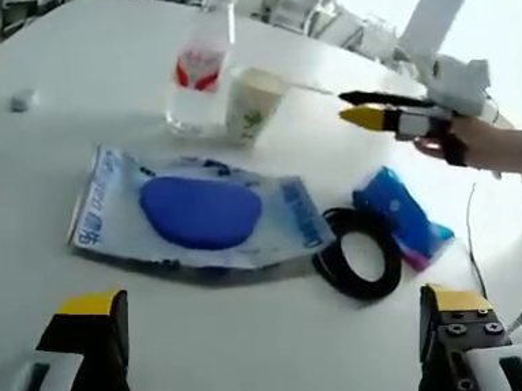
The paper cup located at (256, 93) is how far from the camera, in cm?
29.9cm
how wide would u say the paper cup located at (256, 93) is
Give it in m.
0.054m
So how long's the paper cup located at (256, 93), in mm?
94mm
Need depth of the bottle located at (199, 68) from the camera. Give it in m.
0.269m
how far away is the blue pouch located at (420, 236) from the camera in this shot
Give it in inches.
11.8in
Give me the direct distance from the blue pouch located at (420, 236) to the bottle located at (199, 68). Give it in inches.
12.1in
